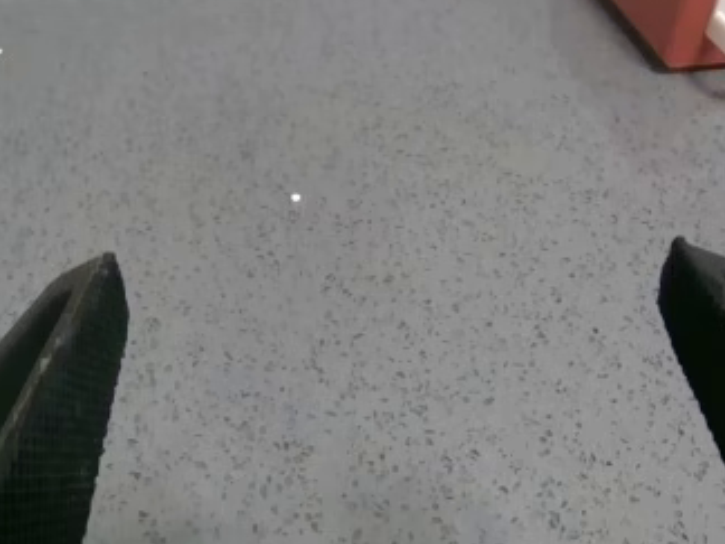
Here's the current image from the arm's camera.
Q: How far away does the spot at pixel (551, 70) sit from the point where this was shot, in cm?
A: 52.0 cm
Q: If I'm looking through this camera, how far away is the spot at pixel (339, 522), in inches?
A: 10.8 in
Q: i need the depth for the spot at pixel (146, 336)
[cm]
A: 34.6 cm
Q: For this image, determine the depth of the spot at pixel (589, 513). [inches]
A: 10.8 in
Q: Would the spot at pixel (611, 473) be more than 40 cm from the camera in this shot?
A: Nope
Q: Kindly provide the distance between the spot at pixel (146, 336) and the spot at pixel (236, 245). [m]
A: 0.075 m
